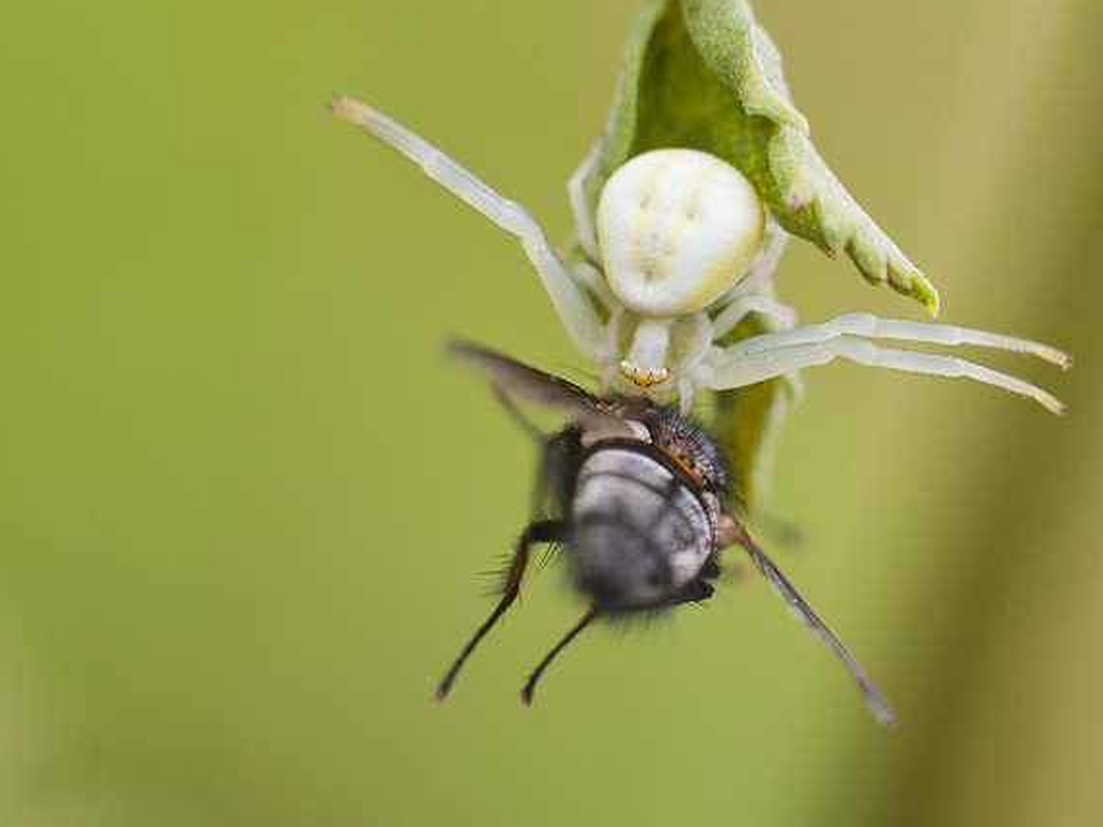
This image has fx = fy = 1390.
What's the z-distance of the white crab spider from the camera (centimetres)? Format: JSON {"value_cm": 3.9}
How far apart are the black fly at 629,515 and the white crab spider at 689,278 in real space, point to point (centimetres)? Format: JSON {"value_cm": 0.7}
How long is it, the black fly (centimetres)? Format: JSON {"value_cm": 1.5}
